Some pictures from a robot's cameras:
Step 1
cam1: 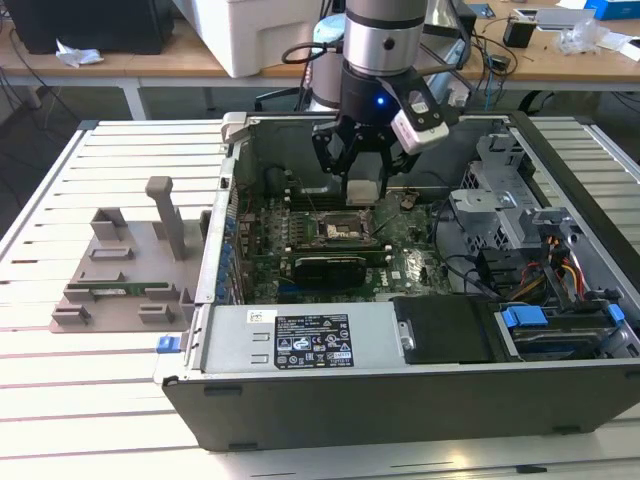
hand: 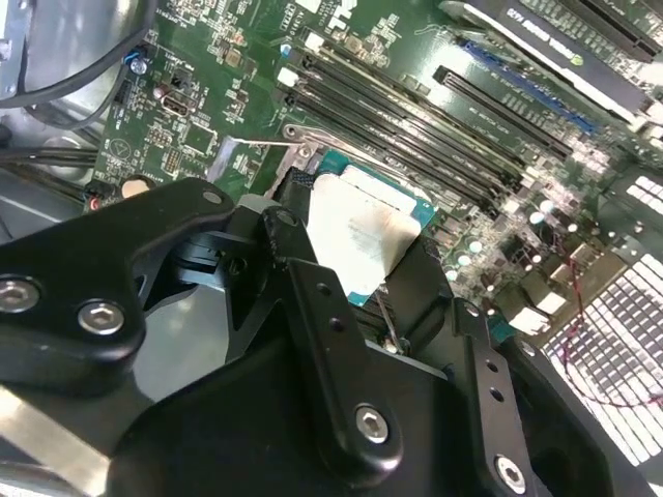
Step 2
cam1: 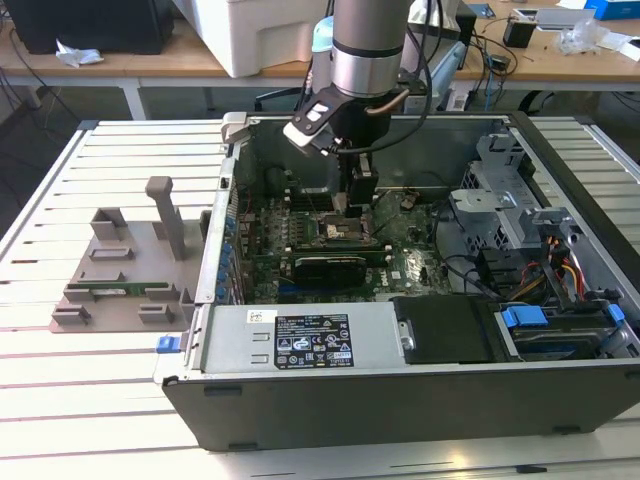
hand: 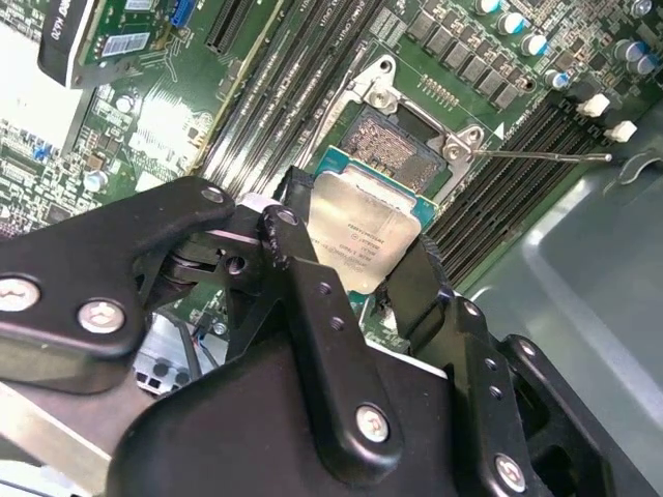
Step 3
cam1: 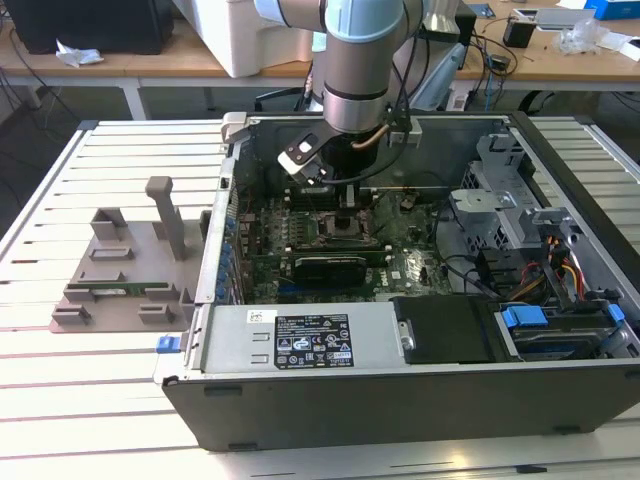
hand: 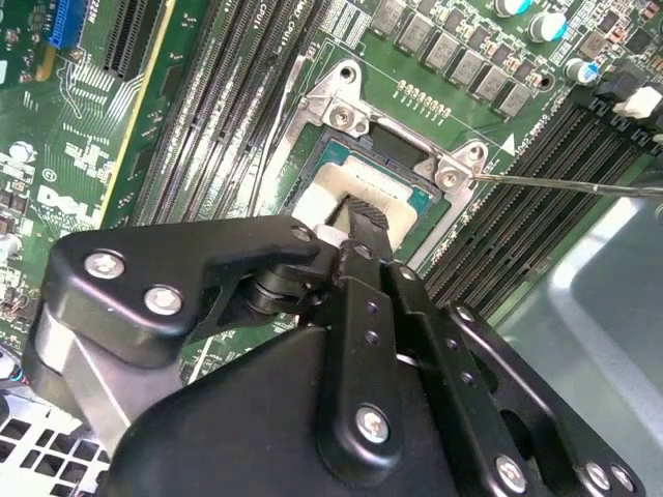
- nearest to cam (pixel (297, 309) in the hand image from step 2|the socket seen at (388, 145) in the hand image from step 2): pixel (297, 309) in the hand image from step 2
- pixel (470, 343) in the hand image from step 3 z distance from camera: 4.5 inches
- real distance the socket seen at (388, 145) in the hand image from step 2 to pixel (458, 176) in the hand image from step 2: 1.6 inches
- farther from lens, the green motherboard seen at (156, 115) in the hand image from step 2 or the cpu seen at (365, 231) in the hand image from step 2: the green motherboard
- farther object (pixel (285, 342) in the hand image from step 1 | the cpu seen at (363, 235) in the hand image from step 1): the cpu seen at (363, 235) in the hand image from step 1
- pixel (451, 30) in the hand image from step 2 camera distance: 7.1 inches
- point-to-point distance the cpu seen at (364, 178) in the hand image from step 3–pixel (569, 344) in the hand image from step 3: 4.1 inches
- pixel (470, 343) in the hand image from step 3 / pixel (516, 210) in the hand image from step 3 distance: 3.0 inches
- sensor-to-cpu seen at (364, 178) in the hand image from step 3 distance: 6.1 inches
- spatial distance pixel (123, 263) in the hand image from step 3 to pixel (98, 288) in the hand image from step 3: 0.3 inches
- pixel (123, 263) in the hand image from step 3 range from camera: 2.9 inches
